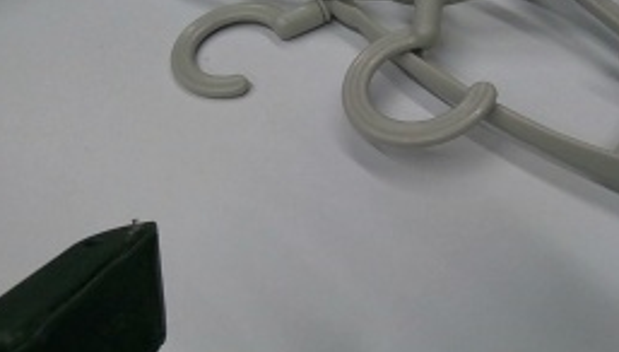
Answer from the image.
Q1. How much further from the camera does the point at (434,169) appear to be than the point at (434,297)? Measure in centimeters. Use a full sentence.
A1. Relative to the camera, the point at (434,169) is deeper than the point at (434,297) by 3.4 cm.

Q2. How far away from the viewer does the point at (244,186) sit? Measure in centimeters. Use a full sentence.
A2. The distance between the lens and the point at (244,186) is 22.1 cm.

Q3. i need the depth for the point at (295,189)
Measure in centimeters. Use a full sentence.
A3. Measured from the camera, the point at (295,189) is 21.6 cm away.

